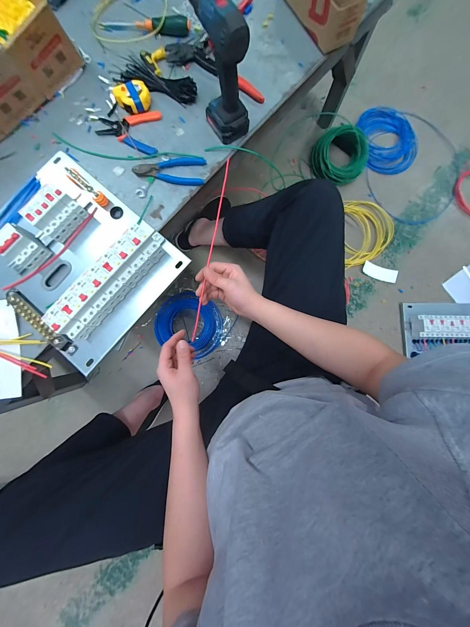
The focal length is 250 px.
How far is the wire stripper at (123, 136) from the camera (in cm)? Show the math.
Edges: (97, 119), (161, 119)
Actual size parallel to the image plane ≈ 15.3 cm
Size in the image = 161 − 97 = 64 px
Depth = focal length × actual size ÷ size in the image = 250 × 15.3 ÷ 64 = 59.8 cm
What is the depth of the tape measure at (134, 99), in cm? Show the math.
Edges: (113, 97), (151, 97)
Actual size parallel to the image plane ≈ 8.8 cm
Size in the image = 151 − 113 = 38 px
Depth = focal length × actual size ÷ size in the image = 250 × 8.8 ÷ 38 = 57.9 cm
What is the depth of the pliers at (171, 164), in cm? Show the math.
Edges: (136, 175), (204, 179)
Actual size parallel to the image plane ≈ 15.7 cm
Size in the image = √((204 − 136)² + (179 − 175)²) = 68 px
Depth = focal length × actual size ÷ size in the image = 250 × 15.7 ÷ 68 = 57.7 cm
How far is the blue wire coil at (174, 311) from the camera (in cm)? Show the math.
Edges: (153, 325), (222, 325)
Actual size parallel to the image plane ≈ 26.5 cm
Size in the image = 222 − 153 = 69 px
Depth = focal length × actual size ÷ size in the image = 250 × 26.5 ÷ 69 = 96.0 cm
